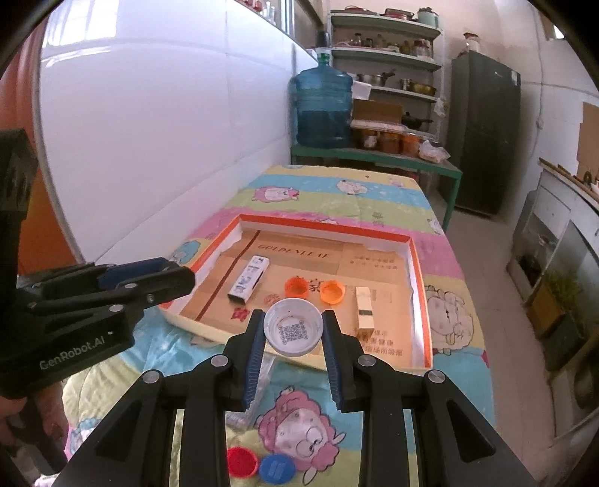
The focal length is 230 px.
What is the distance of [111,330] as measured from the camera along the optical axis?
64mm

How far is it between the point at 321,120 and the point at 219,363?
1.08 meters

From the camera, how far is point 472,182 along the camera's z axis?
1.49m

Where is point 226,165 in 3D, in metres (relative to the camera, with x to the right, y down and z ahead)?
(-0.168, -0.224, 0.520)

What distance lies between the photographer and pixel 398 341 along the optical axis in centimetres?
22.8

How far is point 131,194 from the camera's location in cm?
27.7

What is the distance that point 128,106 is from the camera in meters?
0.22

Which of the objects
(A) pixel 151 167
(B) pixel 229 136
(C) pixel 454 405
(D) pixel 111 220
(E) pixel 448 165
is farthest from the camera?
(E) pixel 448 165

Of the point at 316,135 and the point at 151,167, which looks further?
the point at 316,135

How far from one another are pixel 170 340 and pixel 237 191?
0.45 metres

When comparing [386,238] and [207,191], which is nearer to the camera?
[386,238]

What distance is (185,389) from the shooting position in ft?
0.20

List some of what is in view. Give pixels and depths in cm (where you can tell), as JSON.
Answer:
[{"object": "red cap", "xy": [242, 461]}, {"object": "white cap", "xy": [293, 332], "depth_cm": 11.5}, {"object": "blue cap", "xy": [277, 468]}]

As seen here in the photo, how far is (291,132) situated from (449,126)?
1.59m

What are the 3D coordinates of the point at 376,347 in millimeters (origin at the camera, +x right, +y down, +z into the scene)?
(88, 98, 226)

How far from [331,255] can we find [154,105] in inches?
15.17

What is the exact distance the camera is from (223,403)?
0.06 meters

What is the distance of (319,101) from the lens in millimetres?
861
